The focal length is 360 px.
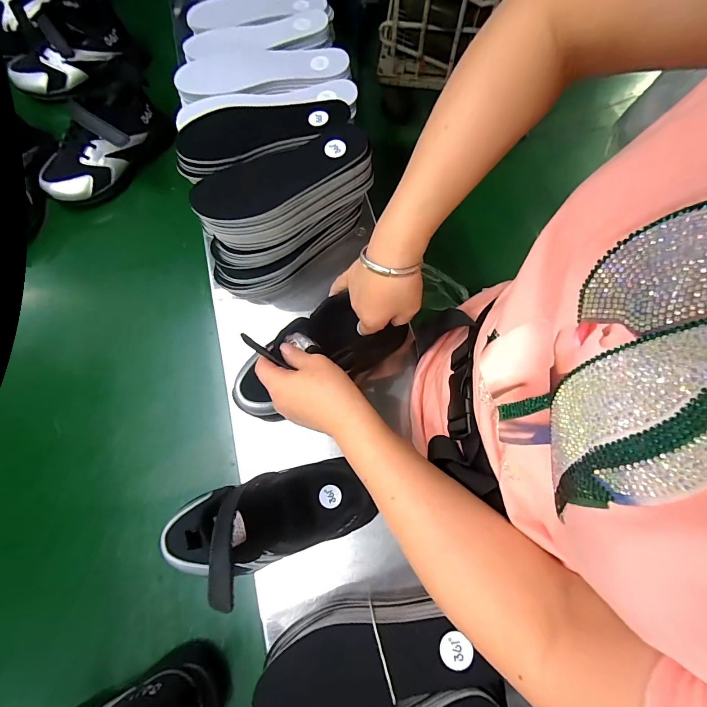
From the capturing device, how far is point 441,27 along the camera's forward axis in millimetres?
1266

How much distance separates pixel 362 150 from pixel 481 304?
20.8cm

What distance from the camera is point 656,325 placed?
14.1 centimetres

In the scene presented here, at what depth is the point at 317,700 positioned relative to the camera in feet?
0.96

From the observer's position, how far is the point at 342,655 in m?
0.30

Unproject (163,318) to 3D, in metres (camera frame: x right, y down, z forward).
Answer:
(-0.263, -0.048, 0.498)

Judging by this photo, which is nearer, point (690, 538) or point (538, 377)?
point (690, 538)

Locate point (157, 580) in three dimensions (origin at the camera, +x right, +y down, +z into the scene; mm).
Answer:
(-211, 244, 387)

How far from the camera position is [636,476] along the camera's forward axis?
136 mm

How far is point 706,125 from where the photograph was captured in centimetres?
13.3

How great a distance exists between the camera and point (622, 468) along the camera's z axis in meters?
0.14

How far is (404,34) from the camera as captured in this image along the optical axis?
4.284 ft

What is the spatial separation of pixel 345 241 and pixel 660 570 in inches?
17.89

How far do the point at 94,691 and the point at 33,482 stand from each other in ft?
0.73

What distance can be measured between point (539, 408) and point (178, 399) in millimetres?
428

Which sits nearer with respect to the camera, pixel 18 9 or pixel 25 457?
pixel 25 457

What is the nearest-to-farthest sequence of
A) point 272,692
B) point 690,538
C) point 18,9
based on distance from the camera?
1. point 690,538
2. point 272,692
3. point 18,9

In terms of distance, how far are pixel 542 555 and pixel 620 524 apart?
0.10 metres

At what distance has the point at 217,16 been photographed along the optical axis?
563 millimetres

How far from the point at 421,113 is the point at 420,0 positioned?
14.05 inches

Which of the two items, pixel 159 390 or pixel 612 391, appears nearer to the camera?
pixel 612 391

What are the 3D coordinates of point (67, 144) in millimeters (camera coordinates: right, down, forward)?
(-405, -296, 509)

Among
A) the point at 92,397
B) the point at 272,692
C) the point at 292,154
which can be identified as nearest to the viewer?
the point at 272,692
